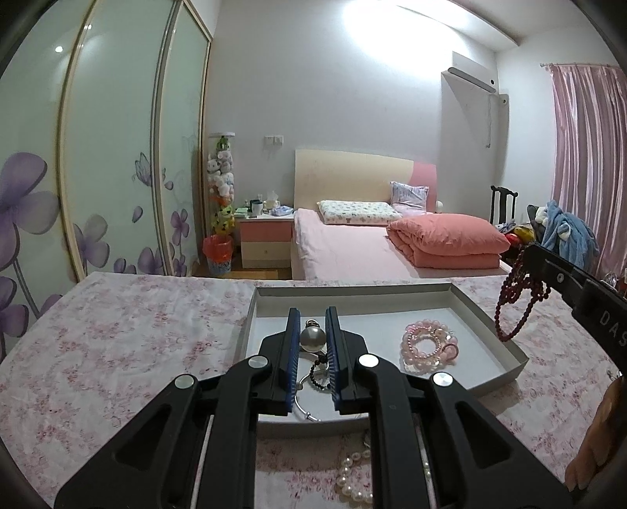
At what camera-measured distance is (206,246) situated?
6.225ft

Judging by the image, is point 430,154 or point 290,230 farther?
point 430,154

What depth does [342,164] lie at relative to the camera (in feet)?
7.028

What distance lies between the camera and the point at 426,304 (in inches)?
14.26

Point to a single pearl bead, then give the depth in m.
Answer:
(312, 340), 0.120 m

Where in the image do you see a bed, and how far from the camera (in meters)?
[372,243], 1.558 meters

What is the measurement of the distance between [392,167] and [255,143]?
1339 millimetres

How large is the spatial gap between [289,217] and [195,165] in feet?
3.302

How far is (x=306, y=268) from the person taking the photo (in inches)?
49.22

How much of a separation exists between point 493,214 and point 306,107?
2346mm

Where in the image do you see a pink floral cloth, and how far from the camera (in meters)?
[118, 345], 0.226 meters

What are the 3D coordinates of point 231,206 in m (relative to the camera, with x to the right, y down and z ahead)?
(-0.733, -0.432, 2.067)

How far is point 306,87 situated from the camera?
74.35 inches

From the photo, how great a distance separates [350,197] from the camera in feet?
7.351

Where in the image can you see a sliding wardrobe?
[98,176]

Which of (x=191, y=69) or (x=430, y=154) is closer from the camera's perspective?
(x=191, y=69)

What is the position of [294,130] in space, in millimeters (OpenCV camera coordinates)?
(-167, -1151, 2037)

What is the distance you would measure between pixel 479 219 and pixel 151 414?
1771 millimetres

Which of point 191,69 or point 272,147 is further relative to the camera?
point 272,147

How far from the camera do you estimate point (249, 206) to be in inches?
83.66

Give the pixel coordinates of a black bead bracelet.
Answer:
[319, 378]

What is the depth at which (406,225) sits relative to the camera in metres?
1.402

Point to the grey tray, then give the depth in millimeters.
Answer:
(507, 347), 226 millimeters
